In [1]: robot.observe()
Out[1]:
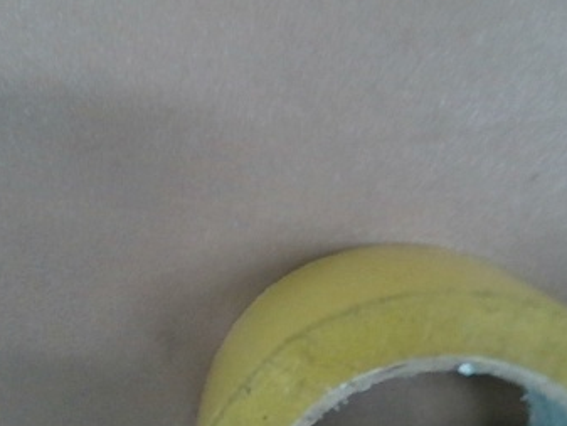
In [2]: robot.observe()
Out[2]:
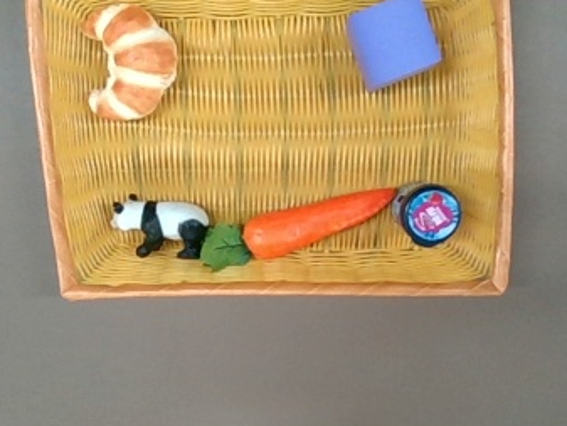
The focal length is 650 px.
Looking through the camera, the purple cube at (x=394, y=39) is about 53.2 cm away.
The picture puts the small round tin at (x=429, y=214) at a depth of 52.7 cm.
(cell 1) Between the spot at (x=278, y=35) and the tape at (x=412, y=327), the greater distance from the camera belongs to the spot at (x=278, y=35).
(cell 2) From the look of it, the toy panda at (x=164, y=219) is 59.7 cm from the camera.
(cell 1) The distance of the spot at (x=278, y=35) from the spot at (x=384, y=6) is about 2.7 cm.
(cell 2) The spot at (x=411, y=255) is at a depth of 60.4 cm.
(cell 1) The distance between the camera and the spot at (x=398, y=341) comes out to 12.8 cm.
